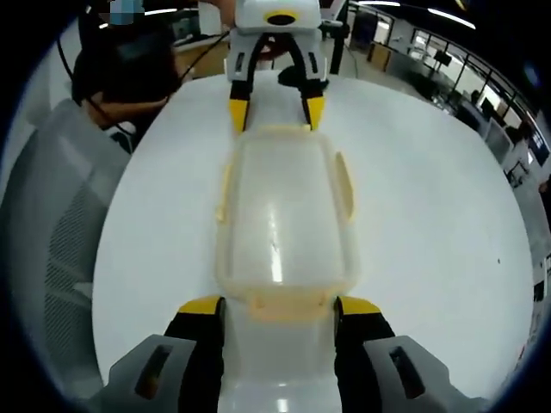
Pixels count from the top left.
Operator: How much further away from here is the point at (269, 126) than the point at (415, 236)?
(a) 47 mm
(b) 33 mm
(c) 68 mm
Robot: (c) 68 mm
Operator: How far away does the point at (357, 80) sit from the point where this was shot?
(a) 352 mm
(b) 526 mm
Robot: (a) 352 mm
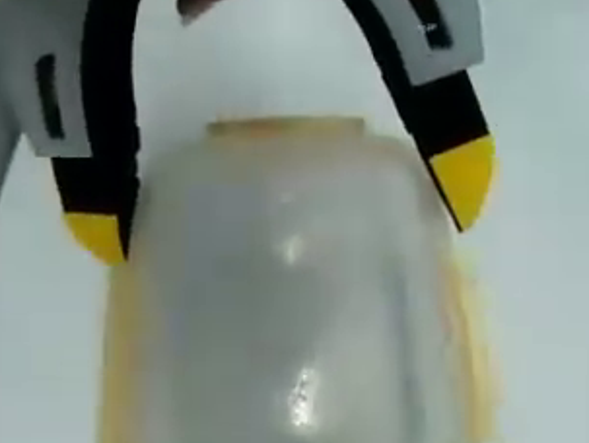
Operator: How far away does the point at (566, 323) sit from the point where this was shot?
(a) 401 mm
(b) 88 mm
(c) 188 mm
Robot: (c) 188 mm
